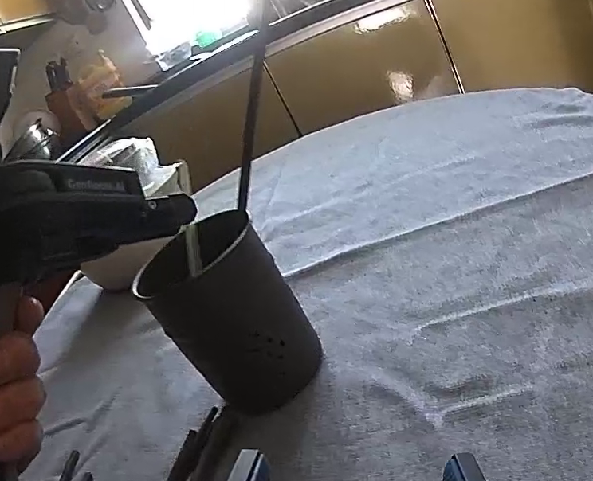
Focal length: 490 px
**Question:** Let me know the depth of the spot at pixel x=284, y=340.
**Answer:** 276 mm from the camera.

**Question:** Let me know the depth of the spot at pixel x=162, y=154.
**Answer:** 1280 mm from the camera.

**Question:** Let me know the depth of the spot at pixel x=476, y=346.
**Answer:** 250 mm from the camera.

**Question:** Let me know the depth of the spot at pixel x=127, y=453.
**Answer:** 315 mm from the camera.

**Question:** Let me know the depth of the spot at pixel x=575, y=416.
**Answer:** 184 mm from the camera.

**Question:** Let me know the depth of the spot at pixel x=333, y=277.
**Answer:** 375 mm from the camera.

